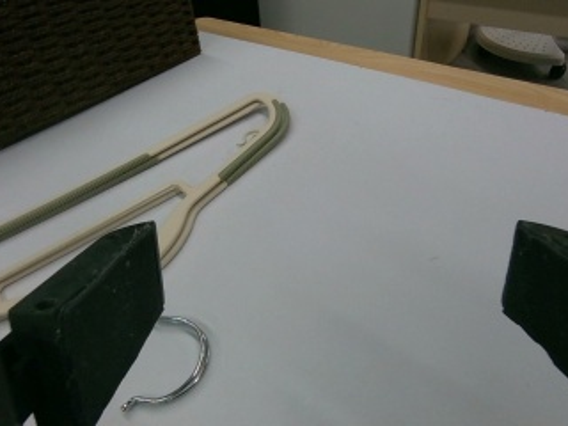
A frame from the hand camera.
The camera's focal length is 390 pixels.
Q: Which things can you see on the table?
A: A clothes hanger and a dark woven basket
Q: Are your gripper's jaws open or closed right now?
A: They are open, with a wide gap between them.
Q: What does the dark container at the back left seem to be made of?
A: It seems to be made of woven wicker or a rattan-like material.
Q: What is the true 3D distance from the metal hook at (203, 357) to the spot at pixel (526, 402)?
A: Just about 0.162 metres.
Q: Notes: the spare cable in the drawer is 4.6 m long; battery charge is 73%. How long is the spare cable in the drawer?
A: 4.6 m
